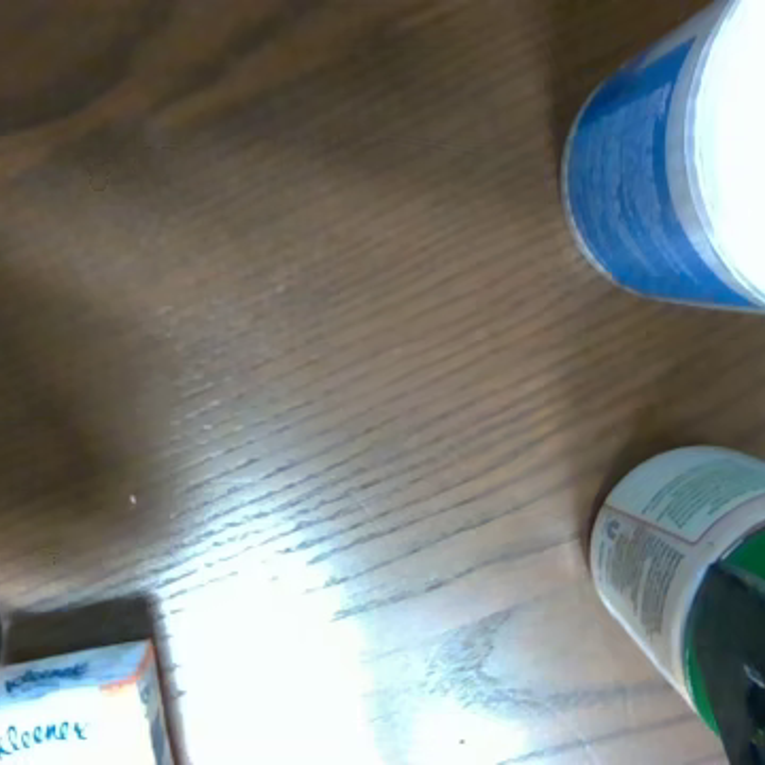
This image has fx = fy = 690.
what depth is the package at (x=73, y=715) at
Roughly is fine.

The distance between the camera and the package at (x=73, y=715) comes out to 8 inches.

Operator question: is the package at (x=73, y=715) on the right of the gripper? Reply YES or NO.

NO

